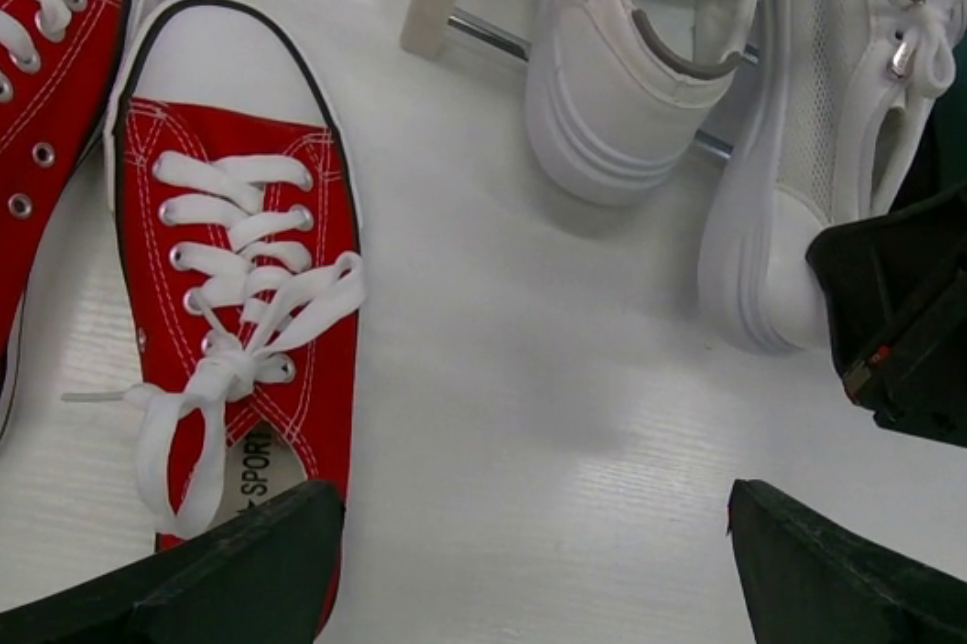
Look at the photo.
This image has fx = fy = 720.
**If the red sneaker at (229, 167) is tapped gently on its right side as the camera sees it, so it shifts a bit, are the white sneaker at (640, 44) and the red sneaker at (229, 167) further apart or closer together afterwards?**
further apart

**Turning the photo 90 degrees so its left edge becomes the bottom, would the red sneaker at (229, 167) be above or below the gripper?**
below

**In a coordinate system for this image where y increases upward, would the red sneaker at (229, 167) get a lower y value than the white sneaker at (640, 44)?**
yes

